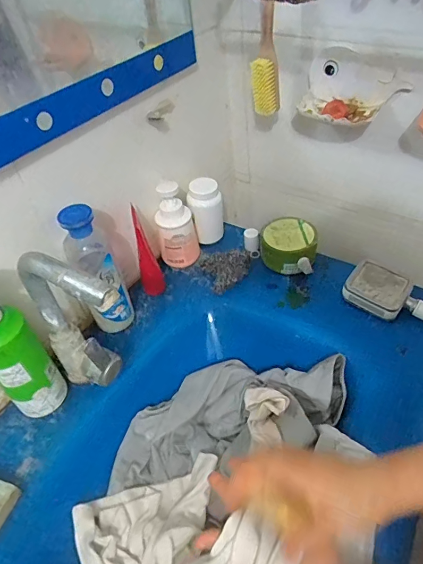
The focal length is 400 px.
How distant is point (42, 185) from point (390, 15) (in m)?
0.51

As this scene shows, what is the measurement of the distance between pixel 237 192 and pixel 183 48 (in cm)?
31.9

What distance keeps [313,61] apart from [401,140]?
186mm

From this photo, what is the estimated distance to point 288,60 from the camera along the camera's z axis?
2.046 feet

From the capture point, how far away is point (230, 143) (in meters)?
0.79

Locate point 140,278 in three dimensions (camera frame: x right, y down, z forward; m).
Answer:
(-0.120, -0.008, 0.699)

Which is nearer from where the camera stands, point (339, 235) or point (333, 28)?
point (333, 28)

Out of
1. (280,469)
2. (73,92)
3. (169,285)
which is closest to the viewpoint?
(280,469)

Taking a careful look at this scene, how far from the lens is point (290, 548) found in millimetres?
322

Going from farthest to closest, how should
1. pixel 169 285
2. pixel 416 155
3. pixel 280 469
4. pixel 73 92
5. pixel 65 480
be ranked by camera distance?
1. pixel 169 285
2. pixel 416 155
3. pixel 65 480
4. pixel 73 92
5. pixel 280 469

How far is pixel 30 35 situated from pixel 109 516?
970 mm

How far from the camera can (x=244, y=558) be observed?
0.35 metres

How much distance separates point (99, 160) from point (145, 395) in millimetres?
356

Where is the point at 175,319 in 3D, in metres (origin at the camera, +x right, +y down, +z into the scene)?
(-0.060, 0.061, 0.695)

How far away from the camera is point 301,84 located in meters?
0.64

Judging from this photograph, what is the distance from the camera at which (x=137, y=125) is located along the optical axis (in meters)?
0.60

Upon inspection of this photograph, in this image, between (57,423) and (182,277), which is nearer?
(57,423)

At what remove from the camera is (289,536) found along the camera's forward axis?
32.5 centimetres

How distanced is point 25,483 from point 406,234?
0.70 meters

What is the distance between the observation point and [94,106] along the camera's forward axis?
517 mm

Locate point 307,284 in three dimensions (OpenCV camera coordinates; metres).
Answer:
(0.167, 0.004, 0.686)

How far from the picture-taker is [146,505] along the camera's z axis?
561mm

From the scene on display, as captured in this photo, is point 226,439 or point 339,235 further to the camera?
point 339,235
